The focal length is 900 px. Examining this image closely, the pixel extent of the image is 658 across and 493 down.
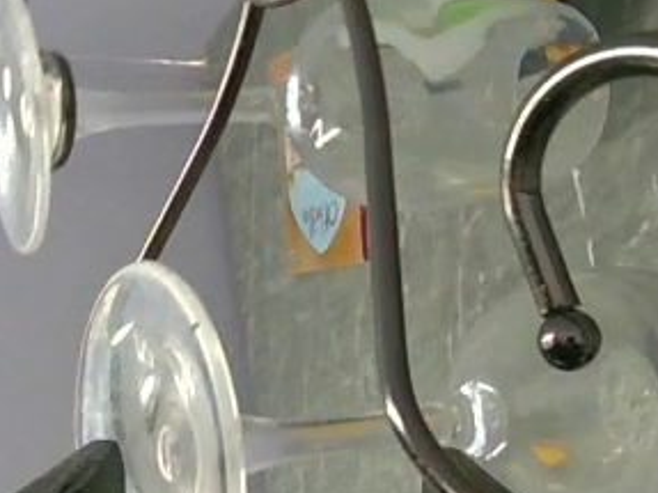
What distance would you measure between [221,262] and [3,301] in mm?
240

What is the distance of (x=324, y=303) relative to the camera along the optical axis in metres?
0.801

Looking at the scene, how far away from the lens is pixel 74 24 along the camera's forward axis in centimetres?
94.1

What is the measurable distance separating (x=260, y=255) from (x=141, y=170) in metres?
0.188

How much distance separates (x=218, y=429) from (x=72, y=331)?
81.0cm

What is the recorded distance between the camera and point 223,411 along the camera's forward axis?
0.467ft

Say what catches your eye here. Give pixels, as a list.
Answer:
- hanging clear wine glass [617,400]

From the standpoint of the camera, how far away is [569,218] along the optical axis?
538 mm

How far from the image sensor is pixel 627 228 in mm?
500

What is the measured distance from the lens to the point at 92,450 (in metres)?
0.136

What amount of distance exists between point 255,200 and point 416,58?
2.202 ft

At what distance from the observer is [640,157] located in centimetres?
49.2

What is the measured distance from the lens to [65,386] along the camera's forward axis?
0.892m

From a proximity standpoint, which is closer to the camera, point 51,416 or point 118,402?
point 118,402

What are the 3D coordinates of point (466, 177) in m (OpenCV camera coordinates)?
(0.042, -0.020, 0.281)

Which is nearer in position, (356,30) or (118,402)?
(356,30)

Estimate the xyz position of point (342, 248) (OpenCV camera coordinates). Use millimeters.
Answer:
(11, 3, 765)
